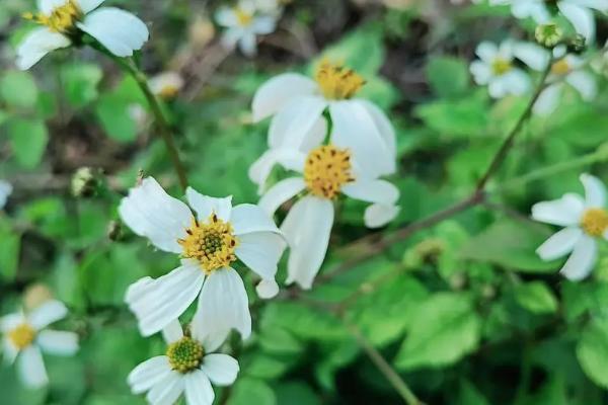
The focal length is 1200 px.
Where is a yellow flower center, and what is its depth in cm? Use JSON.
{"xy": [210, 243], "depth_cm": 23.3}
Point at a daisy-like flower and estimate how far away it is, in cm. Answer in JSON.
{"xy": [200, 258], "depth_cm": 23.4}
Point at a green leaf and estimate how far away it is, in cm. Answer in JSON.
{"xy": [440, 332], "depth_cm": 28.8}
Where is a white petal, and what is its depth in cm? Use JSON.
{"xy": [307, 238], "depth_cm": 25.8}
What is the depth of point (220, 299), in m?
0.232
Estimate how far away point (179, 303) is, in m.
0.228
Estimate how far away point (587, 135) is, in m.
0.330
